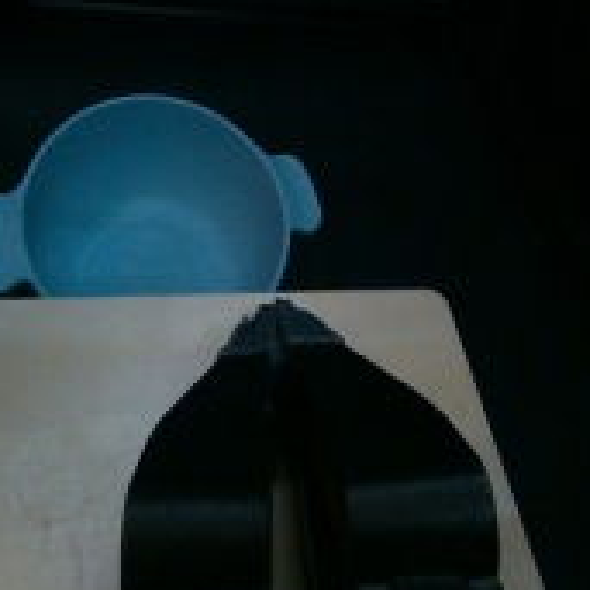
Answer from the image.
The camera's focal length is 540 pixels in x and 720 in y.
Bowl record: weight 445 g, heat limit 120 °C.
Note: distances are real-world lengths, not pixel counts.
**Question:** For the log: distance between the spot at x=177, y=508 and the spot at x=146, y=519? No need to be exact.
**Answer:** 4 mm

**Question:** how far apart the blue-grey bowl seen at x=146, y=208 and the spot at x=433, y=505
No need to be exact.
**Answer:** 225 mm

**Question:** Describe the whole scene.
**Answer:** A black gripper with its fingers close together reaches over a pale, wood-coloured board. Beyond the board is a blue bowl with tab-like handles on its sides, and it looks empty. The surroundings are very dark.

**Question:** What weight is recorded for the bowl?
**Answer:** The bowl's recorded weight is 445 g.

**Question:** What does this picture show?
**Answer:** It shows a black gripper above a pale board, with an empty-looking blue bowl behind it on a dark surface.

